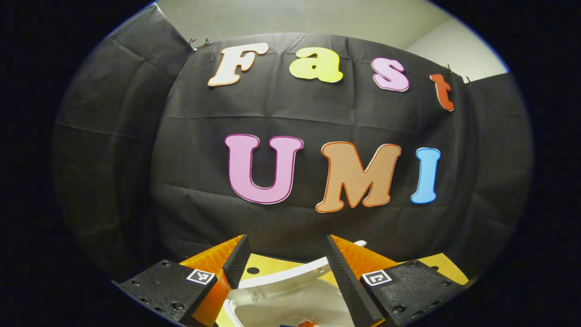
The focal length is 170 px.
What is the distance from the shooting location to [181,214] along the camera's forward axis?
2.032ft

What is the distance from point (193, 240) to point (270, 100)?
85.8 centimetres

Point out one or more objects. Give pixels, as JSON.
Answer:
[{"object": "garbage bin", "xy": [291, 307]}]

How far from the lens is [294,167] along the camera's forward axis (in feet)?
1.916

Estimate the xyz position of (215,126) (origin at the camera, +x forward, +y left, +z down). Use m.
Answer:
(0.607, 0.315, -0.172)

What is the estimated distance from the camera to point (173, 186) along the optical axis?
61.3cm

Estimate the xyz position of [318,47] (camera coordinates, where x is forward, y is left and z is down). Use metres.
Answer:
(0.561, -0.131, -0.617)

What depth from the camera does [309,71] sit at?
568 mm

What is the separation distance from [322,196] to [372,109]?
17.16 inches

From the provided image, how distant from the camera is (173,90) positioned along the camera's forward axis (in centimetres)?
60.1

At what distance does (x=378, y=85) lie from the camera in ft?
1.755

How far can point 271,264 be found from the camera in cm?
58.5

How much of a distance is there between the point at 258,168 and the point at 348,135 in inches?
14.37

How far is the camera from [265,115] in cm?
58.7

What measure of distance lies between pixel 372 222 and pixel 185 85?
1161 millimetres
